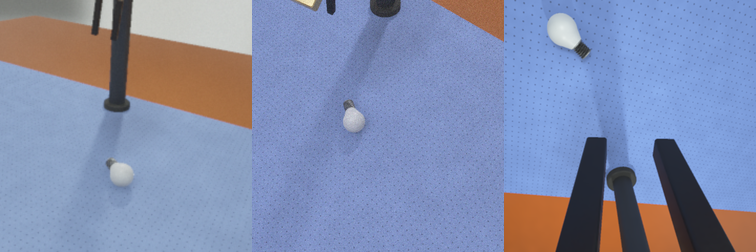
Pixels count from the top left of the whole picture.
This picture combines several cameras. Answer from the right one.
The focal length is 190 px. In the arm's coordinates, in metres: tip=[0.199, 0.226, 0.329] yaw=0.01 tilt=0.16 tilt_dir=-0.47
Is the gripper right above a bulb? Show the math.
Bulb: at (566, 34)
Where the gripper would land: (599, 53)
Error right in the image: about -0.057 m
Error up in the image: about 0.039 m
Image right, in the arm's axes = (cos(yaw), sin(yaw)) = (cos(0.01), sin(0.01)) = (1.000, 0.010)
Image up, in the arm's axes = (-sin(yaw), cos(yaw)) = (-0.010, 1.000)
Move = error right * image right + error up * image up = -0.057 * (1.000, 0.010) + 0.039 * (-0.010, 1.000) = (-0.057, 0.038) m
Target = tip + move = (0.199, 0.226) + (-0.057, 0.038) = (0.142, 0.264) m
Length of the move = sqrt((-0.057)^2 + 0.038^2) = 0.069 m
Lined up (within 0.02 m)? 0.069 >= 0.02, so no
